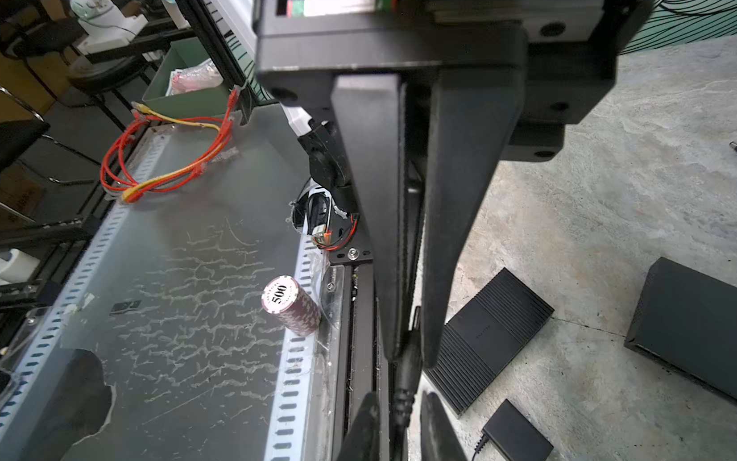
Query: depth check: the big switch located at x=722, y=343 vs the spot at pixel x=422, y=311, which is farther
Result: The big switch located at x=722, y=343.
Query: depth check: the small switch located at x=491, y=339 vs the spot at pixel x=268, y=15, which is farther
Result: The small switch located at x=491, y=339.
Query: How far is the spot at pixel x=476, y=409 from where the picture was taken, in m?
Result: ~0.286 metres.
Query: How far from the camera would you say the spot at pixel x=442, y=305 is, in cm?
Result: ~8.5 centimetres.
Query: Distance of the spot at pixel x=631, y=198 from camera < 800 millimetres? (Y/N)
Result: Y.
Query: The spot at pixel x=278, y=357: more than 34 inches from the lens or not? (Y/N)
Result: N.
